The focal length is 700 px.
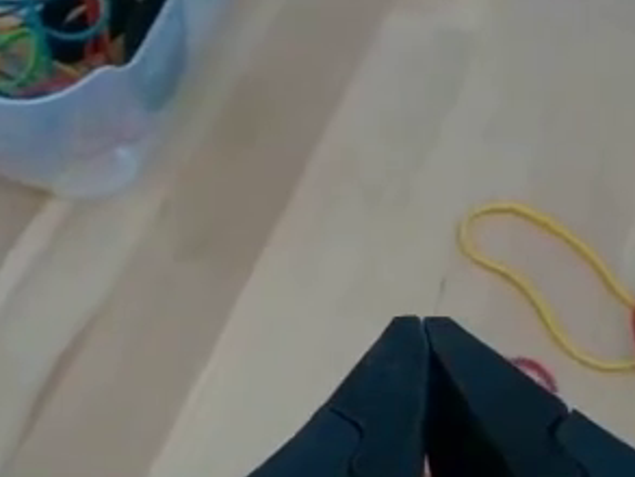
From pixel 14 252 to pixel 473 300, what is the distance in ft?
0.614

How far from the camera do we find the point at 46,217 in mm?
295

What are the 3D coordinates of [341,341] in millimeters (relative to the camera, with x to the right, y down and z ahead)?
(9, 40, 274)

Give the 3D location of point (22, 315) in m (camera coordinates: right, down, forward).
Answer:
(-0.115, 0.030, 0.276)

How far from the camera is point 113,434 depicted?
0.257 meters

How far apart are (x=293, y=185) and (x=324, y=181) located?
0.013m

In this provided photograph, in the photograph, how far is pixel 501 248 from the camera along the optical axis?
29.3 cm

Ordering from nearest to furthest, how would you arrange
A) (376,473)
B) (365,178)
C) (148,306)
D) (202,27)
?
(376,473) < (148,306) < (365,178) < (202,27)

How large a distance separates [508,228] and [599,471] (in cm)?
24.4

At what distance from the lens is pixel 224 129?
315 millimetres

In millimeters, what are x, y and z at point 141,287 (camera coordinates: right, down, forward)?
(-70, 19, 282)

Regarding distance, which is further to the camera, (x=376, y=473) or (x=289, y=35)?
(x=289, y=35)

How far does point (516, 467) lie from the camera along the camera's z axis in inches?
2.45

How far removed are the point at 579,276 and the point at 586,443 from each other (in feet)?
0.777

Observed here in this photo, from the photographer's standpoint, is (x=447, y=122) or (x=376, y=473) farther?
(x=447, y=122)

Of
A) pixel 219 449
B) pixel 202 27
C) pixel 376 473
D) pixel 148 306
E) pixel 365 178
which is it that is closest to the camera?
pixel 376 473

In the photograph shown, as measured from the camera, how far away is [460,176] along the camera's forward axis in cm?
30.7

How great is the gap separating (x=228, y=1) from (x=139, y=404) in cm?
20.0

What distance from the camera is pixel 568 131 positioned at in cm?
31.9

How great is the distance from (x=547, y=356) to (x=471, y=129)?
10.8 cm

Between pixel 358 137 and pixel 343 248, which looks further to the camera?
pixel 358 137

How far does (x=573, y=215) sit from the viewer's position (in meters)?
0.300

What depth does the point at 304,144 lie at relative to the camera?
313 millimetres
